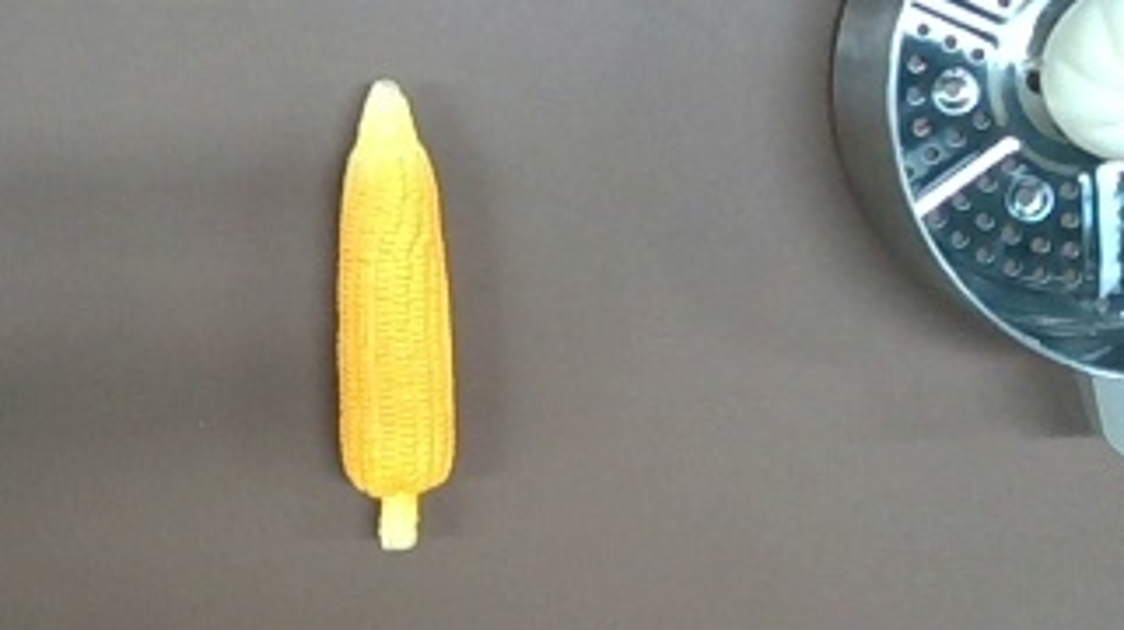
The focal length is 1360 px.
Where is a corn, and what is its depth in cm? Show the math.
Location: (397, 337)
Edges: (383, 82), (403, 547)
Size in the image = √((403 - 383)² + (547 - 82)²) = 465 px
True size ≈ 20.8 cm
Depth = focal length × true size / size in the image = 1360 × 20.8 / 465 = 60.8 cm
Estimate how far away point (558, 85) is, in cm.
60.1
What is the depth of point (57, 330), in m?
0.621
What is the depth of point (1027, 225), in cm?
60.8
